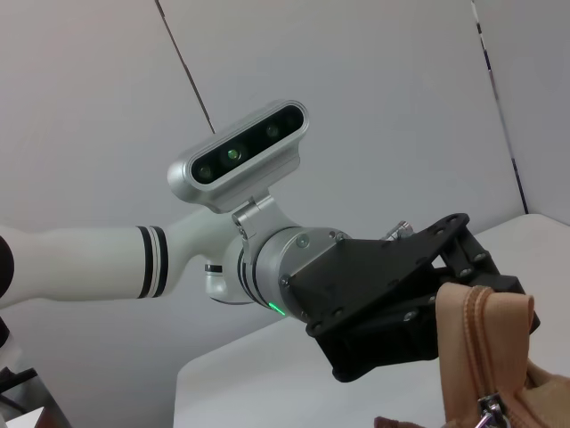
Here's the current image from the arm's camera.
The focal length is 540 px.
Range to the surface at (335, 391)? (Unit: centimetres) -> 62.8
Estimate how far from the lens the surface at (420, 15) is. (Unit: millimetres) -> 768
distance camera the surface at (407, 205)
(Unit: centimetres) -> 84.9
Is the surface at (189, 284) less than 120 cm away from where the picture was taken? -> yes
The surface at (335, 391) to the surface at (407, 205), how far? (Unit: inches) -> 13.3
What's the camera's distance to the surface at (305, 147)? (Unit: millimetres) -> 795
